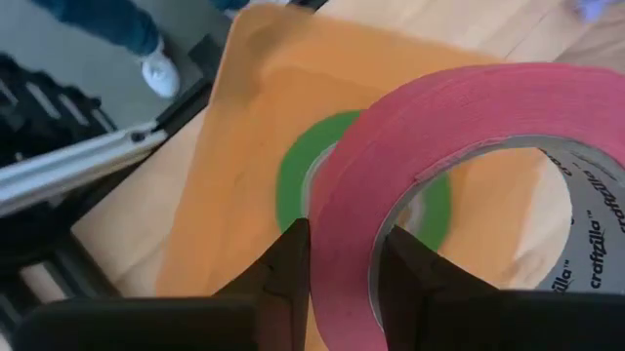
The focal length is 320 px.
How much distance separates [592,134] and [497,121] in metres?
0.03

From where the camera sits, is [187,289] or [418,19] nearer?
[187,289]

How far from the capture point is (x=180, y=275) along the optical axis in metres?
0.20

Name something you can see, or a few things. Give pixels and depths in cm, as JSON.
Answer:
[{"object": "pink tape roll", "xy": [459, 146], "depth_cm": 7.8}, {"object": "green tape roll", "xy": [292, 180], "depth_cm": 21.3}]

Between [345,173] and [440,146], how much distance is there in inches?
0.96

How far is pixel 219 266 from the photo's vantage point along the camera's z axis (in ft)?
0.78

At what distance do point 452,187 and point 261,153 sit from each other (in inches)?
5.71

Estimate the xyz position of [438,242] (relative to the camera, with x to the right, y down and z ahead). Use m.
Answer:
(0.086, 0.043, 0.209)

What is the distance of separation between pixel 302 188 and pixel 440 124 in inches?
5.65

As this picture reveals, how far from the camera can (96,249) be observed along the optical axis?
0.805 ft

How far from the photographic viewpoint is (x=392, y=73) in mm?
237

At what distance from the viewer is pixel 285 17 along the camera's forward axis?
0.609 ft

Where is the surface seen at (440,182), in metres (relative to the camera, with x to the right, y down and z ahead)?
(0.088, 0.004, 0.211)

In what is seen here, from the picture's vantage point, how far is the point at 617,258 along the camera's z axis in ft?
0.31

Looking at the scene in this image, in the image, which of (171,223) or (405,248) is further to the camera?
(171,223)

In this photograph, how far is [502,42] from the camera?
0.771 feet

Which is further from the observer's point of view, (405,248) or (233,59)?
(233,59)

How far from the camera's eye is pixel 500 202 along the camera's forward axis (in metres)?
0.23
